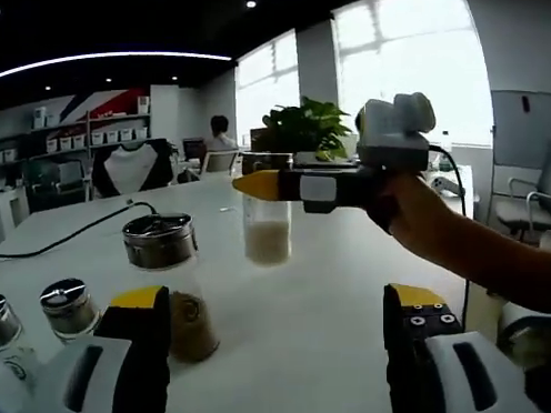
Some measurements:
nearer item, the point at x=446, y=180 vs the point at x=272, y=315	point at x=272, y=315
closer to viewer the point at x=322, y=207 vs the point at x=306, y=371	point at x=306, y=371
the point at x=288, y=362 or the point at x=197, y=221 nearer camera	point at x=288, y=362
the point at x=310, y=361 distance to camera (cm)	16.3
